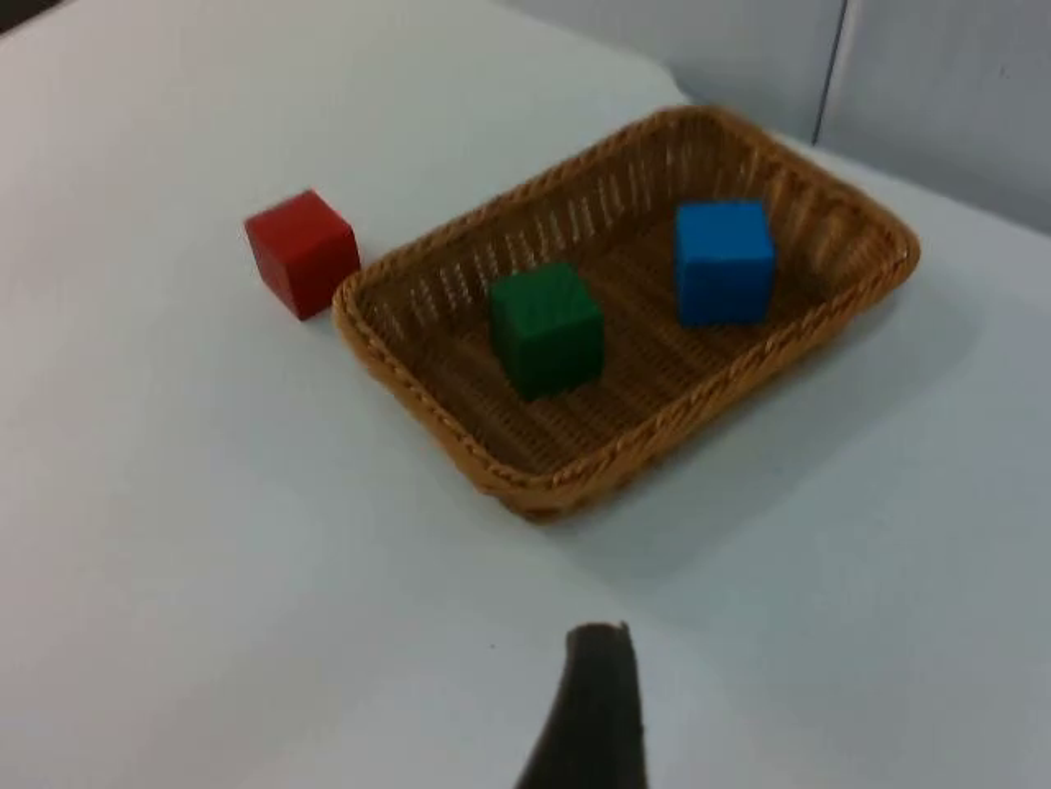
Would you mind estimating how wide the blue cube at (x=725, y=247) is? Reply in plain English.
That'd be about 2.1 in.
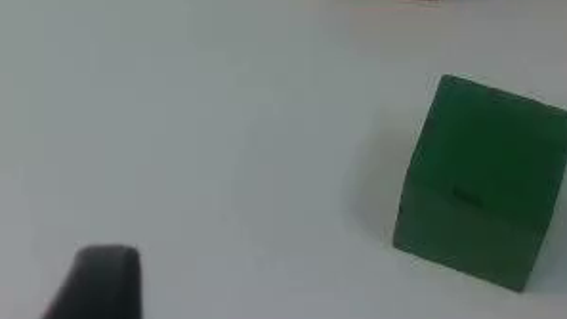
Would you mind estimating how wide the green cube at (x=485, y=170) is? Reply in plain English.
That'd be about 1.9 in.
